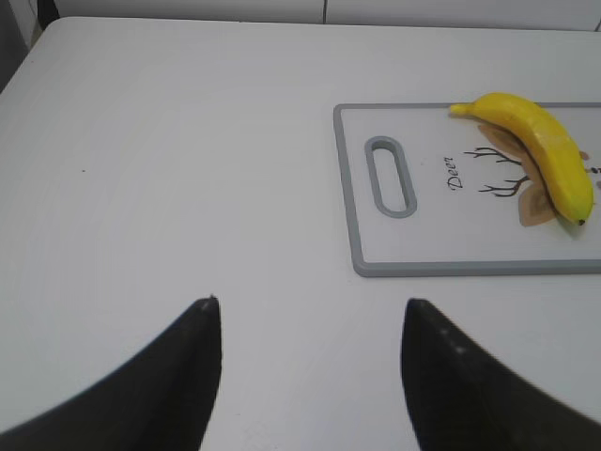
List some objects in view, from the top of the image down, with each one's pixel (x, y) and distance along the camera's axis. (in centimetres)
- yellow banana: [569, 188], 41.7 cm
- white cutting board: [480, 210], 43.9 cm

